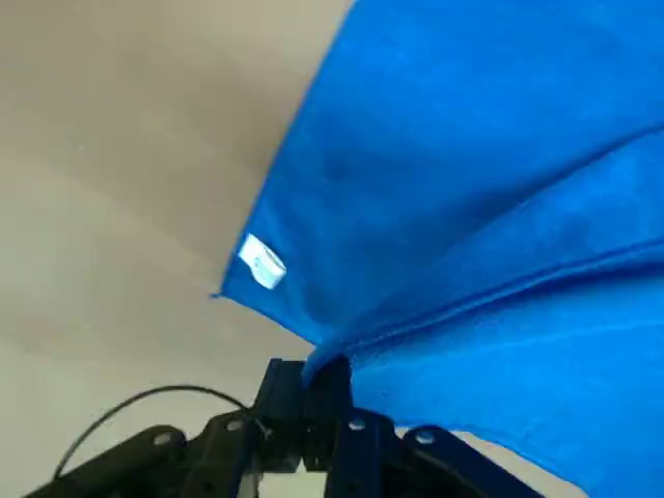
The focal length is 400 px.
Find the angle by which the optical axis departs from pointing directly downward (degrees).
26
